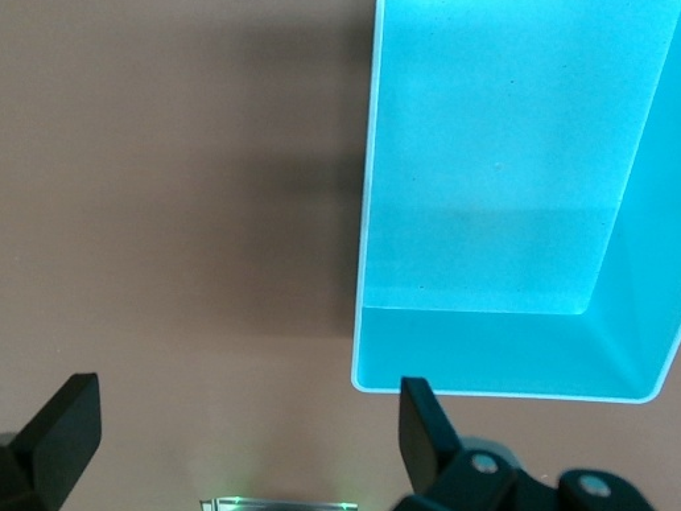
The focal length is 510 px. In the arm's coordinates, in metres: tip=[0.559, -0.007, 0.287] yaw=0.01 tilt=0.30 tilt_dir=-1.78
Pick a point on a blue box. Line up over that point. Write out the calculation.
Blue box: at (655, 296)
Spot straight below the gripper: (293, 136)
Offset right in the picture: about 0.285 m
Offset up in the picture: about -0.108 m
Picture right, in the arm's axes = (cos(yaw), sin(yaw)) = (cos(0.01), sin(0.01)) = (1.000, 0.010)
Picture up, in the arm's axes = (-sin(yaw), cos(yaw)) = (-0.010, 1.000)
Move = offset right * picture right + offset up * picture up = 0.285 * (1.000, 0.010) + (-0.108) * (-0.010, 1.000) = (0.286, -0.105) m
Target = tip + move = (0.559, -0.007) + (0.286, -0.105) = (0.845, -0.112) m
Length of the move = sqrt(0.286^2 + (-0.105)^2) = 0.305 m
Lined up before the move (within 0.02 m)? 0.305 >= 0.02, so no
